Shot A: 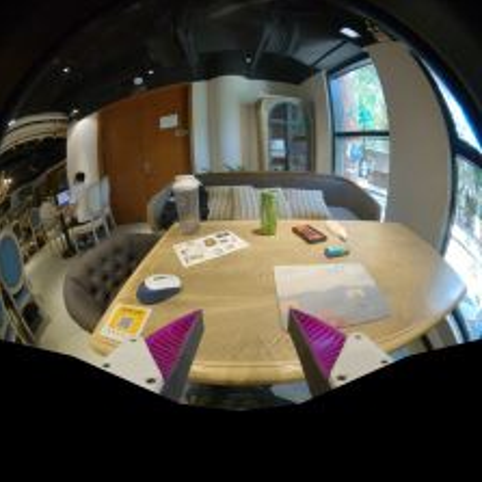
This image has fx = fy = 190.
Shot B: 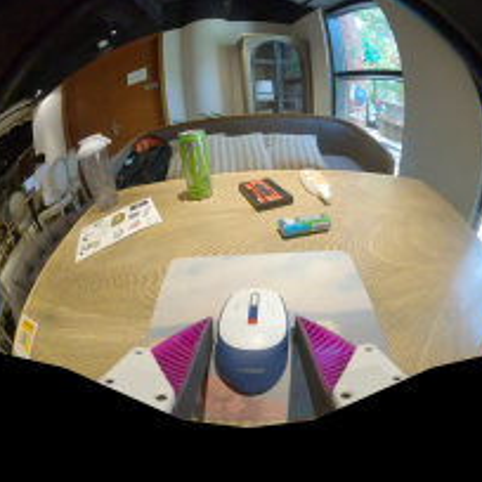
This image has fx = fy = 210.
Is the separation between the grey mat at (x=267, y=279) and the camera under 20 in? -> Yes.
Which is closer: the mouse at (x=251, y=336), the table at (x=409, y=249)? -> The mouse.
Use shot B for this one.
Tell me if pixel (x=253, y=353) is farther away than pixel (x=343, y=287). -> No.
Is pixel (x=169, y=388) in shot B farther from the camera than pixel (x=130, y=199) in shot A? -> No.
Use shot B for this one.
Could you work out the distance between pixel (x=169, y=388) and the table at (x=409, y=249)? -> ~15.0 in.
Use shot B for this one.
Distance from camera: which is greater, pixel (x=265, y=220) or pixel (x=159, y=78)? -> Pixel (x=159, y=78).
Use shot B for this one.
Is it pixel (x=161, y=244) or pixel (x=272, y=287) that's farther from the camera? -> Pixel (x=161, y=244).
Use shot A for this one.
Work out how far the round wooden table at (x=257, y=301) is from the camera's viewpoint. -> ~14.7 in.
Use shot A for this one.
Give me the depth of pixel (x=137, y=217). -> ~123.4 in.
